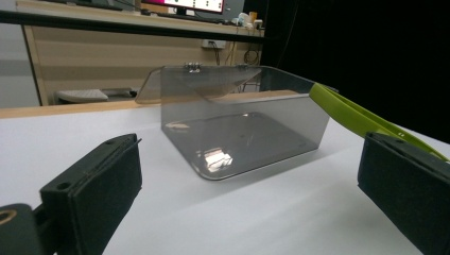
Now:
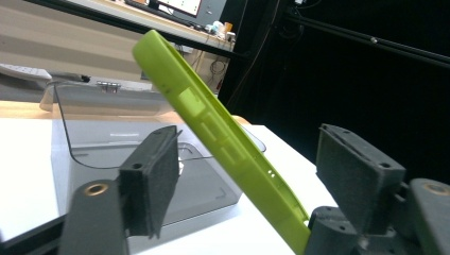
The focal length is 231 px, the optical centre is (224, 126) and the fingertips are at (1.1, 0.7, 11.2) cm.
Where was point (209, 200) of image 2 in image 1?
[294, 147]
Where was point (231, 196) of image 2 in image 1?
[310, 144]
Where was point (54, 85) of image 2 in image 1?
[161, 69]
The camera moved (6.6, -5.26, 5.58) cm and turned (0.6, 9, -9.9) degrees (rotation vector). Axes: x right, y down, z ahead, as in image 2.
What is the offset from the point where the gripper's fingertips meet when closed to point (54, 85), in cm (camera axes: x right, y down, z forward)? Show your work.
Match in image 1: (161, 69)
Lens distortion: small
With the camera's turn undone = (161, 69) rotated by (-0.6, -9, 9.9) degrees = (132, 55)
Shift in x = 132 − 54 = 78 px
Pixels from centre = 132 − 224 = -92 px
Depth = (focal length × move right − pixels from centre × move ahead) / shift = (231 × 6.6 − (-92) × 5.58) / 78 = (1524.6 − (-513.36)) / 78 = 2037.96 / 78 = 26.1 cm
Right of the camera ≈ -19.5 cm
Down from the camera ≈ -4.7 cm
From the fingertips = (right, down, depth) − fingertips = (-19.5, -4.7, 26.1) − (1.1, 0.7, 11.2) = (-20.6, -5.4, 14.9) cm
Between the fingers? no
